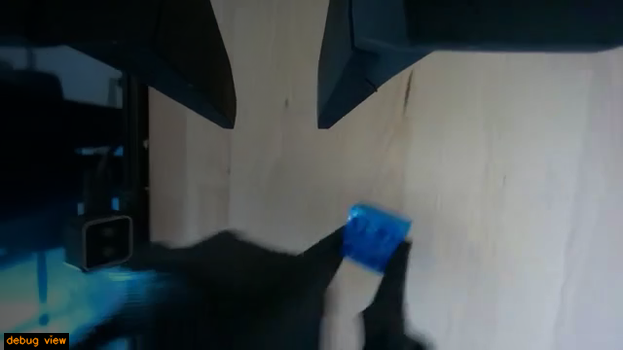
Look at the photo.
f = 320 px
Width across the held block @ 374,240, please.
About 0.032 m.

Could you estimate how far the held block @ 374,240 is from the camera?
About 0.185 m.

